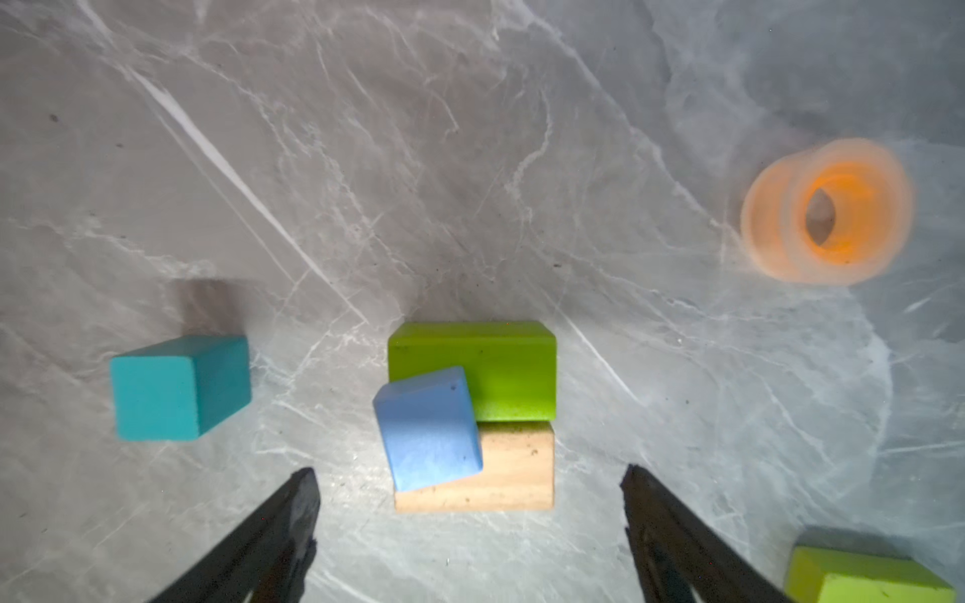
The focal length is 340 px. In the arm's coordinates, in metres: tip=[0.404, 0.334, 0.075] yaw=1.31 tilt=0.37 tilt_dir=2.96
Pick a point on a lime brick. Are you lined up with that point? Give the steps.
Lime brick: at (501, 366)
Going straight down, the gripper lands at: (469, 457)
Offset right in the image ≈ 0.011 m
Offset up in the image ≈ 0.024 m
Image right, in the arm's axes = (cos(yaw), sin(yaw)) = (cos(1.31), sin(1.31)) = (0.258, 0.966)
Image up, in the arm's axes = (-sin(yaw), cos(yaw)) = (-0.966, 0.258)
Move = offset right × image right + offset up × image up = 0.011 × (0.258, 0.966) + 0.024 × (-0.966, 0.258) = (-0.020, 0.017) m
New position = tip + move = (0.404, 0.334) + (-0.020, 0.017) = (0.384, 0.351) m
Distance to move = √((-0.020)² + 0.017²) = 0.026 m
Lined up (within 0.02 m)? 0.026 ≥ 0.02, so no
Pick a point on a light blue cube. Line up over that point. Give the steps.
Light blue cube: at (427, 427)
Going straight down, the gripper lands at: (469, 457)
Offset right in the image ≈ -0.014 m
Offset up in the image ≈ 0.009 m
Image right, in the arm's axes = (cos(yaw), sin(yaw)) = (cos(1.31), sin(1.31)) = (0.258, 0.966)
Image up, in the arm's axes = (-sin(yaw), cos(yaw)) = (-0.966, 0.258)
Move = offset right × image right + offset up × image up = -0.014 × (0.258, 0.966) + 0.009 × (-0.966, 0.258) = (-0.012, -0.011) m
New position = tip + move = (0.404, 0.334) + (-0.012, -0.011) = (0.392, 0.323) m
Distance to move = √((-0.012)² + (-0.011)²) = 0.016 m
Already lined up (within 0.02 m)? 0.016 < 0.02, so yes
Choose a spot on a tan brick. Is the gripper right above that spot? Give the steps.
Tan brick: at (516, 478)
Going straight down, the gripper lands at: (469, 457)
Offset right in the image ≈ 0.017 m
Offset up in the image ≈ -0.017 m
Image right, in the arm's axes = (cos(yaw), sin(yaw)) = (cos(1.31), sin(1.31)) = (0.258, 0.966)
Image up, in the arm's axes = (-sin(yaw), cos(yaw)) = (-0.966, 0.258)
Move = offset right × image right + offset up × image up = 0.017 × (0.258, 0.966) + (-0.017) × (-0.966, 0.258) = (0.021, 0.012) m
New position = tip + move = (0.404, 0.334) + (0.021, 0.012) = (0.425, 0.346) m
Distance to move = √(0.021² + 0.012²) = 0.024 m
Lined up (within 0.02 m)? 0.024 ≥ 0.02, so no
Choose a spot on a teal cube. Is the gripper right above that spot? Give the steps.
Teal cube: at (177, 388)
Going straight down, the gripper lands at: (469, 457)
Offset right in the image ≈ -0.105 m
Offset up in the image ≈ 0.016 m
Image right, in the arm's axes = (cos(yaw), sin(yaw)) = (cos(1.31), sin(1.31)) = (0.258, 0.966)
Image up, in the arm's axes = (-sin(yaw), cos(yaw)) = (-0.966, 0.258)
Move = offset right × image right + offset up × image up = -0.105 × (0.258, 0.966) + 0.016 × (-0.966, 0.258) = (-0.043, -0.097) m
New position = tip + move = (0.404, 0.334) + (-0.043, -0.097) = (0.361, 0.237) m
Distance to move = √((-0.043)² + (-0.097)²) = 0.106 m
Lined up (within 0.02 m)? 0.106 ≥ 0.02, so no
